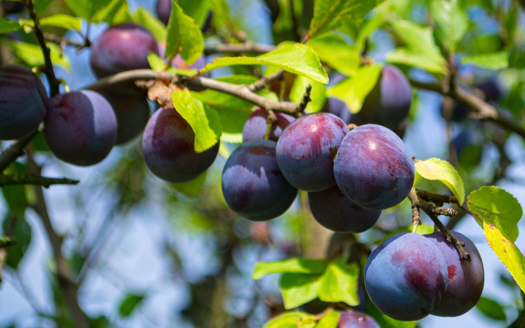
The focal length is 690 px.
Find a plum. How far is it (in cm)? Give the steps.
Pixel: (374, 167)
Endpoints: (355, 128), (392, 206)
Apparent span = sqrt((392 - 355)**2 + (206 - 128)**2) = 86 px
True span ~ 3.9 cm
Depth = focal length * true span / apparent span = 690 * 3.9 / 86 = 31.3 cm
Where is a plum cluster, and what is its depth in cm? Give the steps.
Pixel: (317, 169)
Endpoints: (224, 166), (413, 174)
Apparent span = sqrt((413 - 224)**2 + (174 - 166)**2) = 189 px
True span ~ 9.2 cm
Depth = focal length * true span / apparent span = 690 * 9.2 / 189 = 33.6 cm
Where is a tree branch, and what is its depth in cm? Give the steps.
Pixel: (196, 82)
Endpoints: (87, 86), (298, 107)
Apparent span = sqrt((298 - 87)**2 + (107 - 86)**2) = 212 px
True span ~ 11.4 cm
Depth = focal length * true span / apparent span = 690 * 11.4 / 212 = 37.1 cm
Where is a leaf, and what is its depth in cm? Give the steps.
Pixel: (280, 60)
Endpoints: (207, 64), (320, 63)
Apparent span = sqrt((320 - 207)**2 + (64 - 63)**2) = 113 px
True span ~ 5.7 cm
Depth = focal length * true span / apparent span = 690 * 5.7 / 113 = 34.8 cm
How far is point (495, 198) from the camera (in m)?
0.330
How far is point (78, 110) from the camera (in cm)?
37.3
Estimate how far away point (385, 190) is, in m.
0.312
